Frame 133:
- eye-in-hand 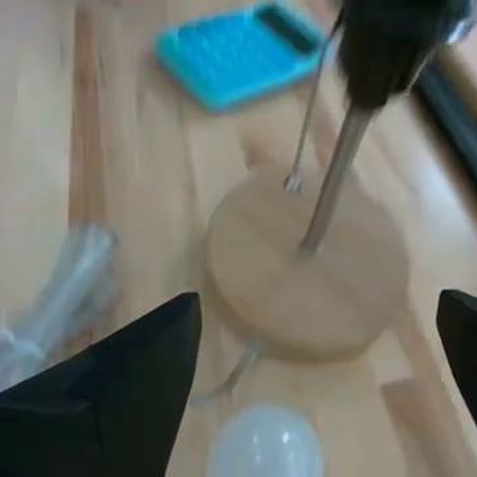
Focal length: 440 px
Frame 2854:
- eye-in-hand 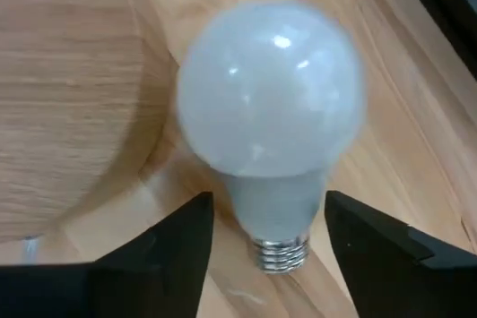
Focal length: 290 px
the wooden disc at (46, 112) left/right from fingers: 8.5 centimeters to the left
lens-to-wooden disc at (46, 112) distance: 10.7 centimeters
